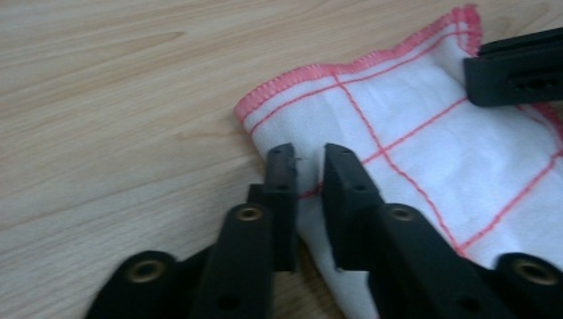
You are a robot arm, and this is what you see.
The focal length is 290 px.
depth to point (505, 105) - 122 millimeters.
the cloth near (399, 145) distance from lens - 108 millimeters.
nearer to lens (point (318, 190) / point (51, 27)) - Point (318, 190).
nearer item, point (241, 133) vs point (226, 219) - Point (226, 219).
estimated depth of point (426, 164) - 104 millimeters.
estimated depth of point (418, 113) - 120 millimeters.
